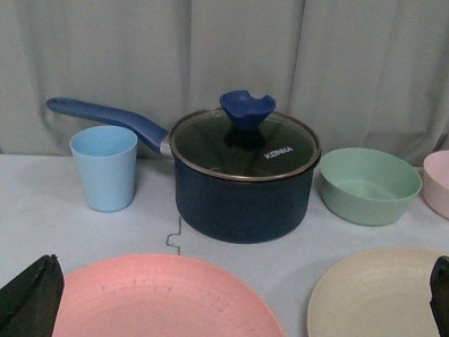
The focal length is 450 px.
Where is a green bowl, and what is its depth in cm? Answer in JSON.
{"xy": [369, 186], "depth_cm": 60.3}
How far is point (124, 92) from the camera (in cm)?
58.0
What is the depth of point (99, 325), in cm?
40.1
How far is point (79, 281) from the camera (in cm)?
41.9
